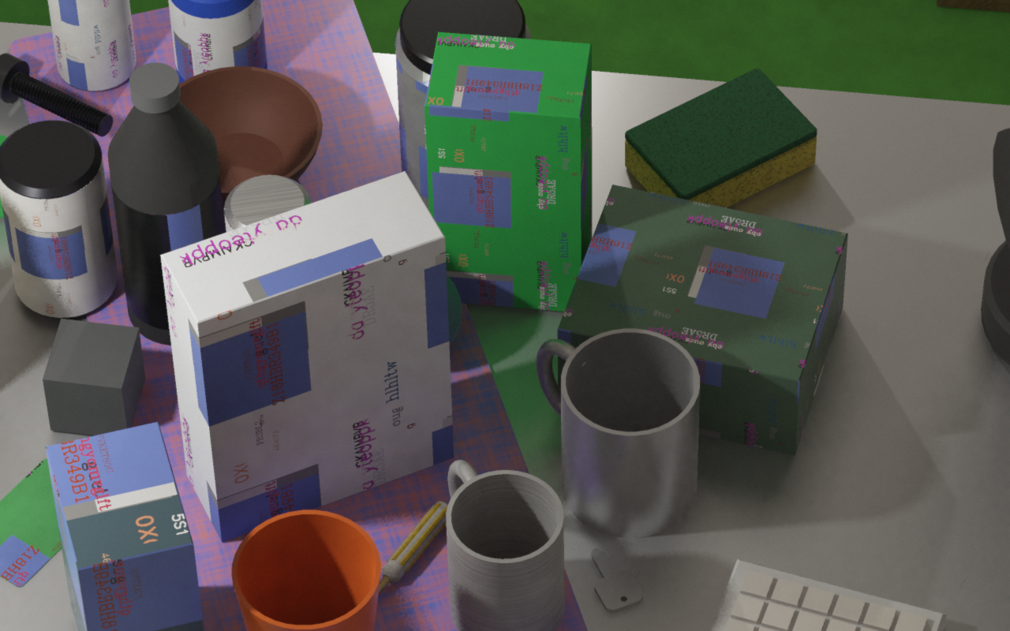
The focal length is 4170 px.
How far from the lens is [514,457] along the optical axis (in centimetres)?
257.9

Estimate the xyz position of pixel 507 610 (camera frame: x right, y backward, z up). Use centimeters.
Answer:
(0.2, -244.9, -17.3)

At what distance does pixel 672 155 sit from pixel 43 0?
1.568 m

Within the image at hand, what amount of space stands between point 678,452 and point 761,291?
0.135 meters

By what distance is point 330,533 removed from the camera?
7.928 feet

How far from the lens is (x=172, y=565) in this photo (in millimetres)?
2347

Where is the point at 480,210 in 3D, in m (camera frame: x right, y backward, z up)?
(-0.015, -2.591, 0.065)

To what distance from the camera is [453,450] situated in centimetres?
257.2

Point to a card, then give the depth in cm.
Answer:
(28,527), 255.1 cm

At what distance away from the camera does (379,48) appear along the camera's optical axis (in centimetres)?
409.5

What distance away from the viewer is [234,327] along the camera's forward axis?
2.399 meters

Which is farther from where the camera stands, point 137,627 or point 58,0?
point 58,0

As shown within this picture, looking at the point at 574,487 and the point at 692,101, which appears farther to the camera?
the point at 692,101

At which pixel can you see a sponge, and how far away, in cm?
(723,143), 270.5 cm

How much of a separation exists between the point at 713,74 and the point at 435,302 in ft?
5.372

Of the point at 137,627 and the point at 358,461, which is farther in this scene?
the point at 358,461

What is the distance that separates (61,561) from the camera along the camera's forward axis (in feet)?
8.314

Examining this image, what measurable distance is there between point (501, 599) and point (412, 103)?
0.363m

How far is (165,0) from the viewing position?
4143 mm
